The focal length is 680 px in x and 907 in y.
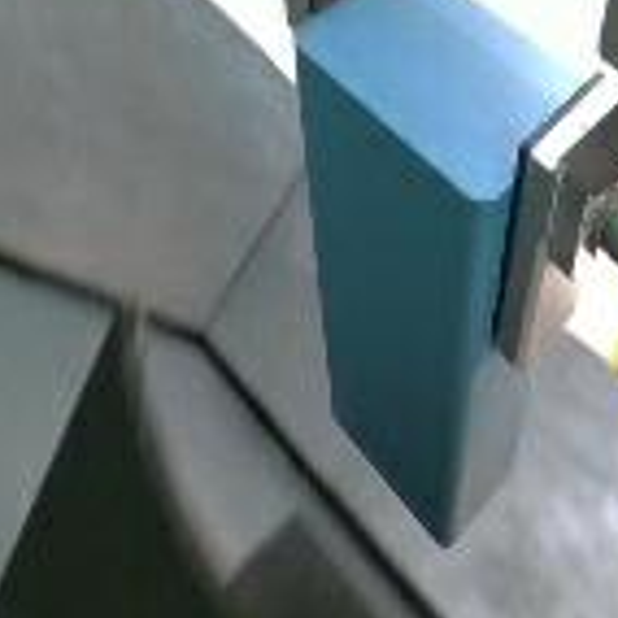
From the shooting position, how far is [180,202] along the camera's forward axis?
476 mm

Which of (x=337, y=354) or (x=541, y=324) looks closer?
(x=541, y=324)

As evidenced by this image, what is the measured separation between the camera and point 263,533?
1.043 feet

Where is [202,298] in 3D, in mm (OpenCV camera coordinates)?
(-71, -5, 479)

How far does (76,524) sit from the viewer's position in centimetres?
16.2

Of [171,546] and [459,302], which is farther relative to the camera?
[171,546]

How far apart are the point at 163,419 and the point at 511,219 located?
0.266 m

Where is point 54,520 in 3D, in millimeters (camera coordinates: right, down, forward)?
(-60, 38, 168)

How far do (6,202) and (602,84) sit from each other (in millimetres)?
337

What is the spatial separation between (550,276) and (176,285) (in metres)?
0.372

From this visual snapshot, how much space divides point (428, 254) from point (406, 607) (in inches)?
10.45

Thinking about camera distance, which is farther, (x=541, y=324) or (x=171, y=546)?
(x=171, y=546)

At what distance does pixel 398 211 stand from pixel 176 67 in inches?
15.64

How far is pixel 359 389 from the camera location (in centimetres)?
17.4

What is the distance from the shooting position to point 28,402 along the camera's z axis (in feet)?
0.922

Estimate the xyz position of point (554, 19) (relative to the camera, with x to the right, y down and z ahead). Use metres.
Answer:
(0.241, -0.213, 0.654)

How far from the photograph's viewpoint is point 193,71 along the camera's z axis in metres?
0.506

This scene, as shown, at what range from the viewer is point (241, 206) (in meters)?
0.525

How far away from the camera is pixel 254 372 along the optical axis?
45.2 cm

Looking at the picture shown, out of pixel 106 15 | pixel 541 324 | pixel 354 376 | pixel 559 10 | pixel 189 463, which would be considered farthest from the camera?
pixel 559 10

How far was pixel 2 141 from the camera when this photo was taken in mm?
377

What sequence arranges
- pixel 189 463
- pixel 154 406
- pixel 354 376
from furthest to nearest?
pixel 154 406, pixel 189 463, pixel 354 376

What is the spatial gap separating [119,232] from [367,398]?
0.960 feet
